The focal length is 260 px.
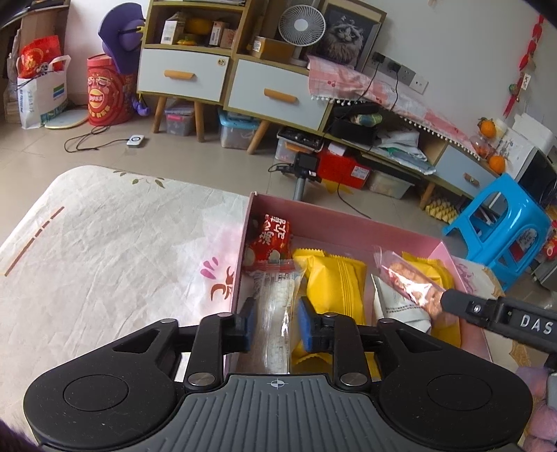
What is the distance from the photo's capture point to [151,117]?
1.064 metres

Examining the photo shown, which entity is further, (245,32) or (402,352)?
(245,32)

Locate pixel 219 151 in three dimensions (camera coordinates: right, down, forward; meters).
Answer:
(-0.248, -0.373, 1.016)

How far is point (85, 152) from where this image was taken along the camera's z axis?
78.6 centimetres

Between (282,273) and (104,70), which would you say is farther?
(104,70)

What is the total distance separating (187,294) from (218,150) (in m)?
0.932

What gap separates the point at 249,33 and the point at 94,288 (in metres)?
1.011

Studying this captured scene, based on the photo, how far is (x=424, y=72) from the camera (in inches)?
35.99

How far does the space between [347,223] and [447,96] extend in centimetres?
126.8

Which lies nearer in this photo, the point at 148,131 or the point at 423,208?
the point at 148,131

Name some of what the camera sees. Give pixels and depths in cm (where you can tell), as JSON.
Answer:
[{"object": "blue stool", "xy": [501, 226], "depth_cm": 76.5}, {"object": "pink box", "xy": [348, 223], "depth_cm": 27.6}, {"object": "white packet", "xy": [397, 306], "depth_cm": 18.9}, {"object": "red packet", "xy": [272, 240], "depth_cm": 23.7}, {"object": "floral tablecloth", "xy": [104, 250], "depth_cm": 20.7}, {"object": "clear long packet", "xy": [277, 313]}]

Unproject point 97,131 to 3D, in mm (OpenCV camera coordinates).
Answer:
(-837, -504, 904)

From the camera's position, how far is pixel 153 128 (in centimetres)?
98.9

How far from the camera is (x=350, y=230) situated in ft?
0.927

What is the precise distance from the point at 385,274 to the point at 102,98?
129.3 cm

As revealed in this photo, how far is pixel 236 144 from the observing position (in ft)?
3.436

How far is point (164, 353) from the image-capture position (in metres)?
0.073

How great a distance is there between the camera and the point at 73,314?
6.20 inches
